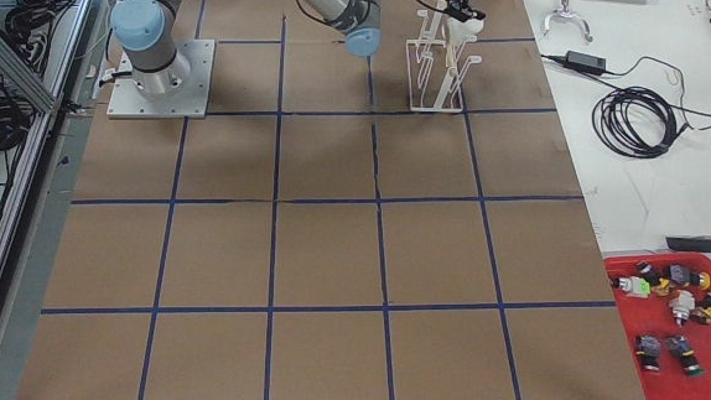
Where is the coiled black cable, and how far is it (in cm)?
(634, 121), 124.0 cm
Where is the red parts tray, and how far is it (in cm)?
(668, 301), 100.3 cm
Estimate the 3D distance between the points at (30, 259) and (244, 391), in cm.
138.3
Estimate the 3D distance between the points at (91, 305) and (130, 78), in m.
0.564
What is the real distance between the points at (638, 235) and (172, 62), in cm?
120.0
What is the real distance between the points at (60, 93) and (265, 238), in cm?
151.3
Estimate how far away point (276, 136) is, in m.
1.147
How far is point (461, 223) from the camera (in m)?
1.032
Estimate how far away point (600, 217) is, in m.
1.115
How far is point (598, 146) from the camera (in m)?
1.214
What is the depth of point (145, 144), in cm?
114.3
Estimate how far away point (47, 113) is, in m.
1.964
